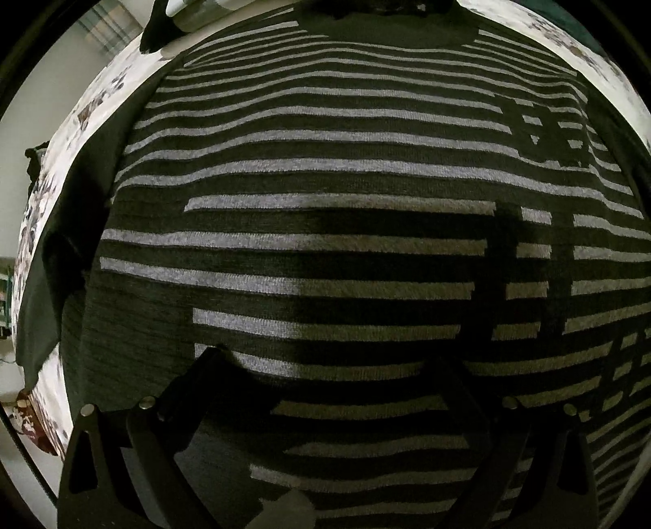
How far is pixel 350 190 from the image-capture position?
127mm

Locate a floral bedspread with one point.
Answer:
(98, 94)

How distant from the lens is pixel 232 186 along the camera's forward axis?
0.440ft

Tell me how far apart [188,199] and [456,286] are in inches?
6.45

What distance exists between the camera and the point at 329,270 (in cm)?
12.2

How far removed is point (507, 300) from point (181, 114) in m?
0.264

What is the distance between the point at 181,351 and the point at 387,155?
0.166 meters

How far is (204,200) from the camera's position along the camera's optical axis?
0.135 metres

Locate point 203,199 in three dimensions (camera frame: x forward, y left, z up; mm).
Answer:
(135, 75, 46)

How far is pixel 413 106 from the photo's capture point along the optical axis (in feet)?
0.434

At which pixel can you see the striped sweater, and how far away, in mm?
(326,183), 129 mm

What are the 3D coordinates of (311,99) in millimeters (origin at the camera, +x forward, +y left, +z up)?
(142, 10, 120)

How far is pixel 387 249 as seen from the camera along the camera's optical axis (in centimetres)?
12.0

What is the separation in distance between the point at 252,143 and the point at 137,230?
99 mm

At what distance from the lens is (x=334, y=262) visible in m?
0.122

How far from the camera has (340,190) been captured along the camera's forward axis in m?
0.127
